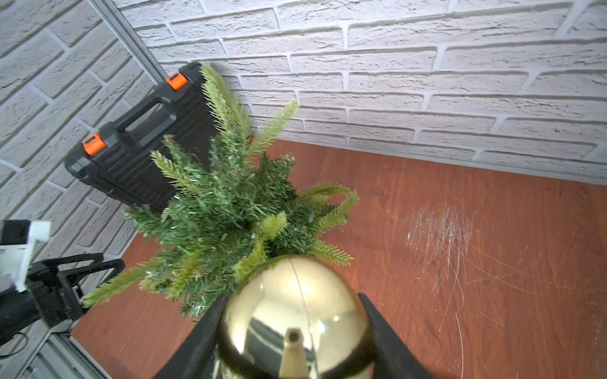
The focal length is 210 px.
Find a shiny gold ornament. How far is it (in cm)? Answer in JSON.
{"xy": [296, 329], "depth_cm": 6.3}
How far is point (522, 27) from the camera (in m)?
0.311
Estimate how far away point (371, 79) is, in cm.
45.8
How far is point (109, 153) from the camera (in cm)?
47.5
